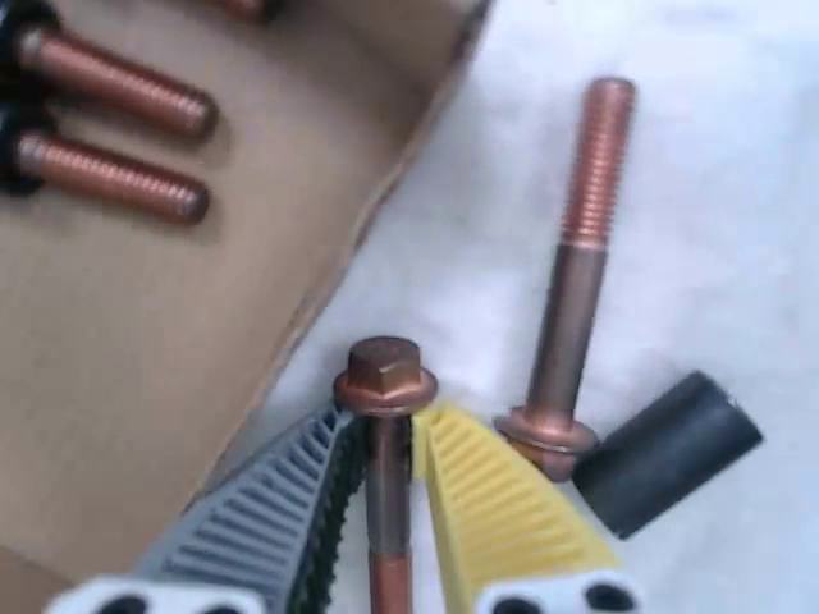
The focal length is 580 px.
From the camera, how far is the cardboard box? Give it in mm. 157
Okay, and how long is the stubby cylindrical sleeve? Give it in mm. 41
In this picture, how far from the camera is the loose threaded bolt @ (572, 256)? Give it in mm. 127
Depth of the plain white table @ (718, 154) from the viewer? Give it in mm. 121
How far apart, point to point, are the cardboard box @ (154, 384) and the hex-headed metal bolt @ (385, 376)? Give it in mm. 76
